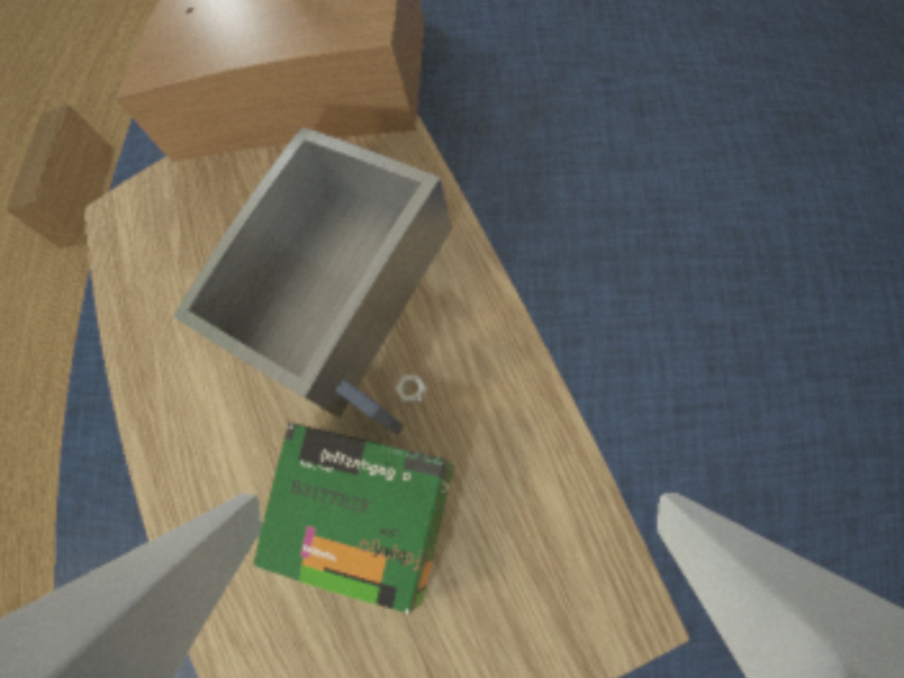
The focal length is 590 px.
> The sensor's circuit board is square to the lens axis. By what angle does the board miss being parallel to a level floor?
19 deg
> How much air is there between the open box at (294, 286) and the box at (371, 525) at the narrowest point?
1.0 cm
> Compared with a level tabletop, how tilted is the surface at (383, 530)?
0 deg
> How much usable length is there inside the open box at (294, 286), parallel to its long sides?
10.8 cm
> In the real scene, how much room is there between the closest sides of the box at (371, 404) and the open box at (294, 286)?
1.1 cm
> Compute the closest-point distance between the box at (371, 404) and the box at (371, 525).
0.8 cm
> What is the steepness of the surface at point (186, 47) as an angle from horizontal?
0 deg
